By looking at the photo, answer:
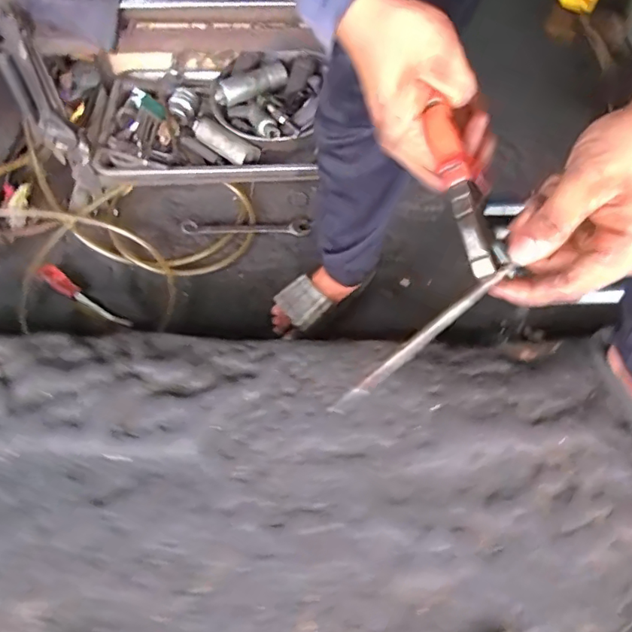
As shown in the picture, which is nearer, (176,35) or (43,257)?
(176,35)

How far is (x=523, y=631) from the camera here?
1.898ft

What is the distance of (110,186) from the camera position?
1.052 m

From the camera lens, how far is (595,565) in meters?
0.612

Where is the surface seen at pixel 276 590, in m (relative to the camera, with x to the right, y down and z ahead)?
(-0.046, 0.320, 0.591)

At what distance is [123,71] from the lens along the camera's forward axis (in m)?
1.092

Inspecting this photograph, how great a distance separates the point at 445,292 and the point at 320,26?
69.5 centimetres

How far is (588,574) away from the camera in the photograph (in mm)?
606

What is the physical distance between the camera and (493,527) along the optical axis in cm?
62.5

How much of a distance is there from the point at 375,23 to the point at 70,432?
1.953ft

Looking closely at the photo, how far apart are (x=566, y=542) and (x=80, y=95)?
1.352m

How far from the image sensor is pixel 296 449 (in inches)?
25.90

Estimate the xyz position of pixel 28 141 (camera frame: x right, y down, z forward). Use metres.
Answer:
(-0.611, -0.373, 1.043)

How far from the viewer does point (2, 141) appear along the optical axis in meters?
1.092

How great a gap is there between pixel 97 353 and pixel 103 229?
0.400 m

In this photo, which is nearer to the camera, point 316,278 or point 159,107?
point 316,278

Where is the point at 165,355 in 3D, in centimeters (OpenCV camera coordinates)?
(-21.7, 5.6, 71.5)

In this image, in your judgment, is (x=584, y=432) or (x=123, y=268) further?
(x=123, y=268)

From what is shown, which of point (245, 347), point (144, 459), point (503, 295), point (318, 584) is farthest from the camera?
point (245, 347)

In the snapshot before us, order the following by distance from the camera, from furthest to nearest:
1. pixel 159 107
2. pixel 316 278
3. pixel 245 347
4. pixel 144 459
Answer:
pixel 159 107 > pixel 316 278 > pixel 245 347 > pixel 144 459

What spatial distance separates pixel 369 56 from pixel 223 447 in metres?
0.514

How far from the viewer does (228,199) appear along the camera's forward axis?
1.120 metres

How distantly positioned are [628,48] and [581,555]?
142.8 centimetres
